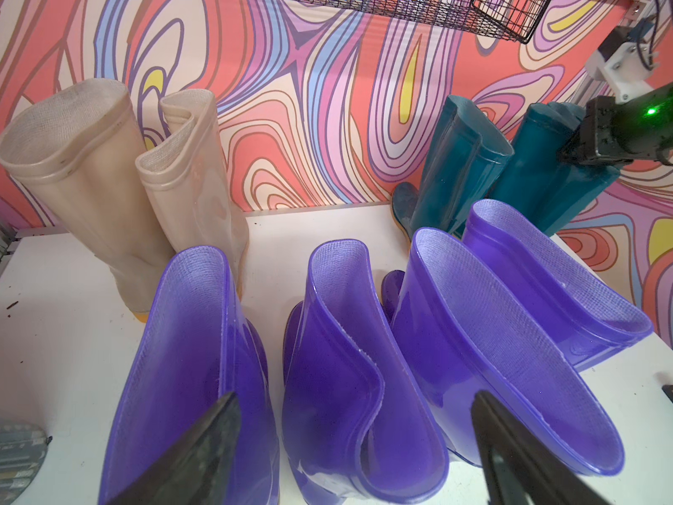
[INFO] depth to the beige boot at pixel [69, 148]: 9 inches
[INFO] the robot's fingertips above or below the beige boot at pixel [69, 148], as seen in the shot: below
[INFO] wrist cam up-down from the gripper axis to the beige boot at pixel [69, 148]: up: 2 inches
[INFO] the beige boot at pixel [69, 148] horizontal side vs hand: left
